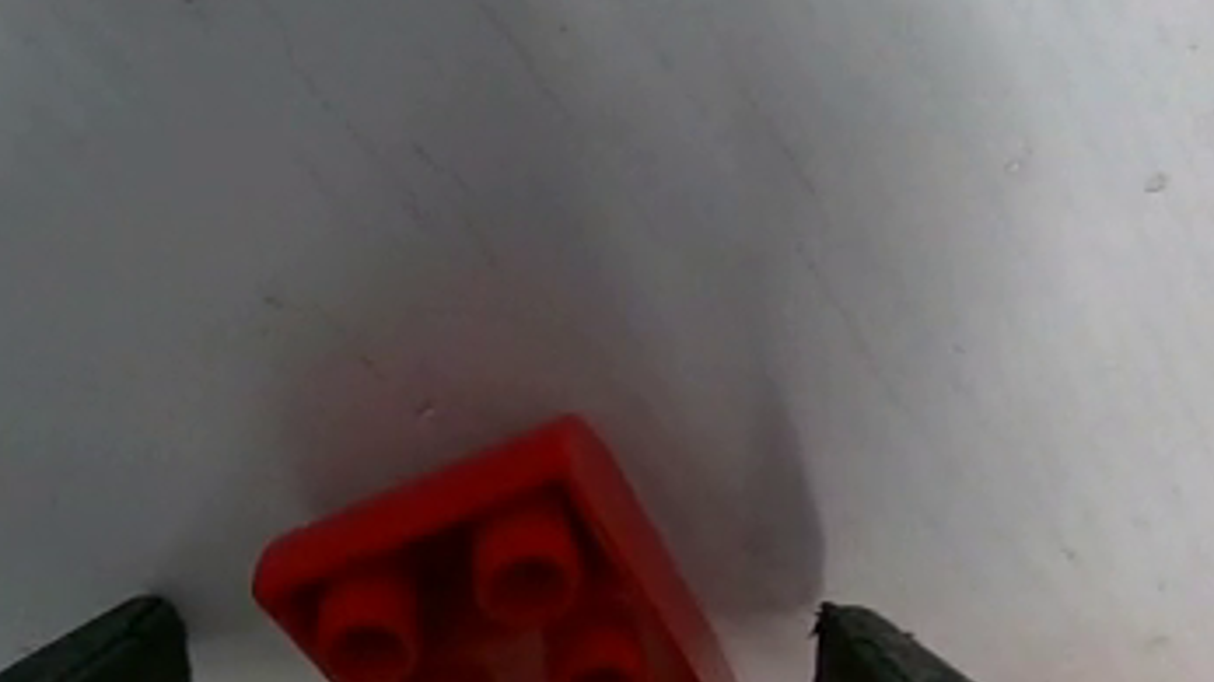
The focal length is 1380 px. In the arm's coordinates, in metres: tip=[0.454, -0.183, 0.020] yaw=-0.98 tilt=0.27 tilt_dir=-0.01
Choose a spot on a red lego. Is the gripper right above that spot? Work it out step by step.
Red lego: pixel (495, 606)
Going straight down, the gripper lands at: (494, 632)
Error right in the image ≈ -0.002 m
Error up in the image ≈ 0.023 m
Image right, in the arm's axes = (cos(yaw), sin(yaw)) = (cos(-0.98), sin(-0.98)) = (0.557, -0.830)
Image up, in the arm's axes = (-sin(yaw), cos(yaw)) = (0.830, 0.557)
Move = error right × image right + error up × image up = -0.002 × (0.557, -0.830) + 0.023 × (0.830, 0.557) = (0.018, 0.014) m
Goal = tip + move = (0.454, -0.183) + (0.018, 0.014) = (0.472, -0.169) m
Distance to move = √(0.018² + 0.014²) = 0.023 m
Lined up (within 0.02 m)? 0.023 ≥ 0.02, so no
